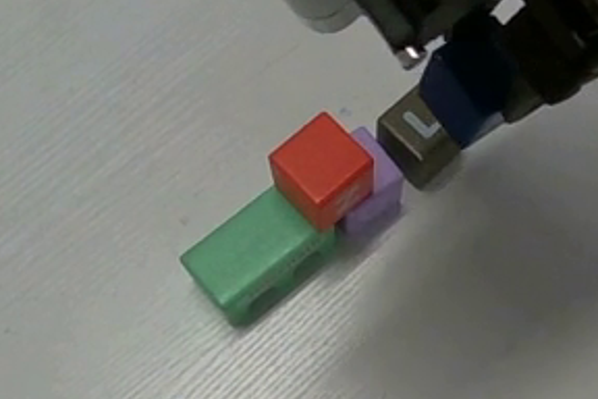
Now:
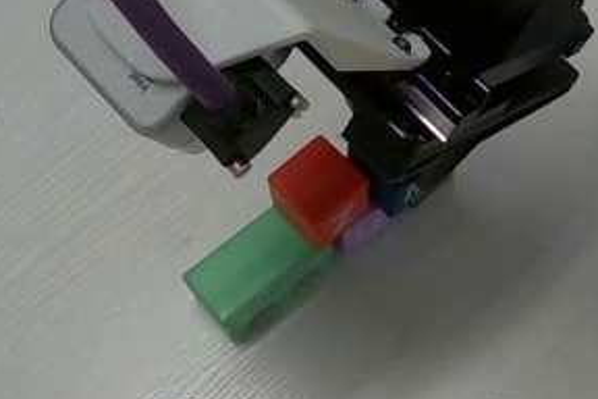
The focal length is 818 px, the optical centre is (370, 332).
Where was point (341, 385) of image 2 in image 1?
[344, 371]
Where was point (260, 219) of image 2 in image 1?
[261, 199]
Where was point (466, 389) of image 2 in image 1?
[472, 376]
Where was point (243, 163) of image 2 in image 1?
moved
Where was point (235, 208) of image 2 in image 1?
[235, 187]
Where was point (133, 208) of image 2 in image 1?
[129, 186]
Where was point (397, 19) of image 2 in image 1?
moved
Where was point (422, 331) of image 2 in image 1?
[427, 316]
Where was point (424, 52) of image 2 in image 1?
moved
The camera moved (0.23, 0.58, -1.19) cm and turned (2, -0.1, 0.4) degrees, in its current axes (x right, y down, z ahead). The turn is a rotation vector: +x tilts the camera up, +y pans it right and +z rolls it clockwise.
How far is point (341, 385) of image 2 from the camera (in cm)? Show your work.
In image 1: (344, 371)
Lens distortion: small
Corrected for the turn = (344, 371) rotated by (-2, 0.1, -0.4) degrees = (346, 400)
Shift in y = 400 - 385 = 15 px
Pixels from centre = 400 - 332 = 68 px
Depth = (focal length × move down - pixels from centre × move ahead) / shift = (818 × 0.58 - 68 × (-1.19)) / 15 = (474.44 - (-80.92)) / 15 = 555.36 / 15 = 37.0 cm
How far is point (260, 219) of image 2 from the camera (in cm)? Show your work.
In image 1: (261, 199)
Lens distortion: small
Corrected for the turn = (261, 199) rotated by (-2, 0.1, -0.4) degrees = (262, 229)
Shift in y = 229 - 219 = 10 px
Pixels from centre = 229 - 332 = -103 px
Depth = (focal length × move down - pixels from centre × move ahead) / shift = (818 × 0.58 - (-103) × (-1.19)) / 10 = (474.44 - 122.57) / 10 = 351.87 / 10 = 35.2 cm
